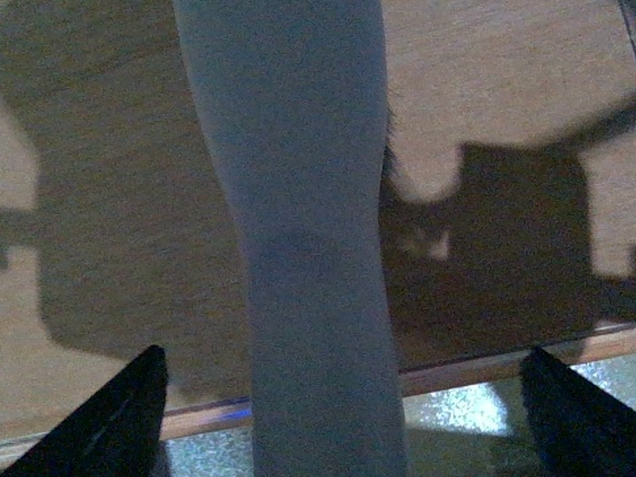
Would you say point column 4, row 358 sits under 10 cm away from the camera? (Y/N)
N
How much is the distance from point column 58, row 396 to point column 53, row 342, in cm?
1.7 cm
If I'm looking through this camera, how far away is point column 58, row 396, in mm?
155 mm
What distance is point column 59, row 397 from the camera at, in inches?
6.1 in
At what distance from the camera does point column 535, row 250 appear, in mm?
135 mm
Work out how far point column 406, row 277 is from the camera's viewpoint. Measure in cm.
14.0 cm
